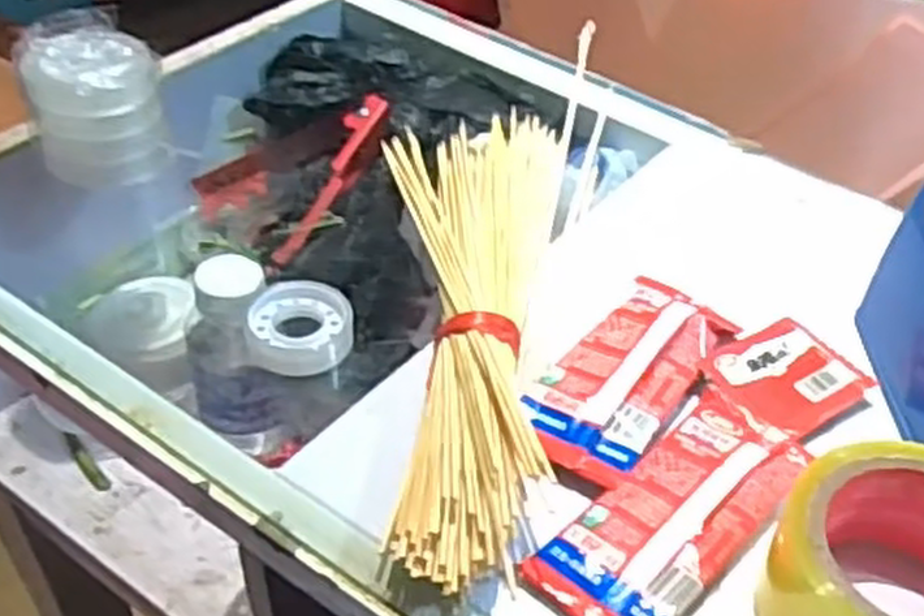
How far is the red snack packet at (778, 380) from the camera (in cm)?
49.9
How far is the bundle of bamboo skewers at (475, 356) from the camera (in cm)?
50.9
